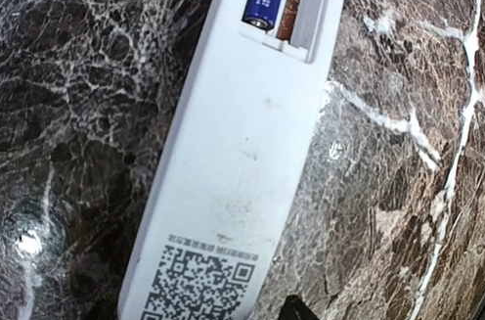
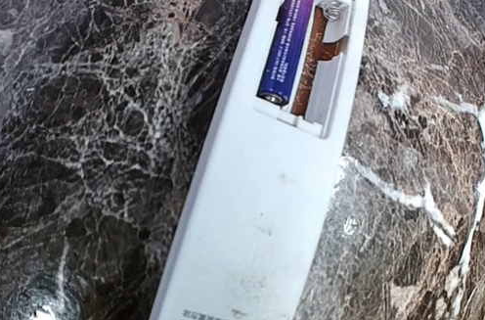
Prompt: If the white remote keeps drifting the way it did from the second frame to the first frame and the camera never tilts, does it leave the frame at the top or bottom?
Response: Top

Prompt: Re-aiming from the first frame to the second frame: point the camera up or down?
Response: Up

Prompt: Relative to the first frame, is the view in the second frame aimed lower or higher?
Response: Higher

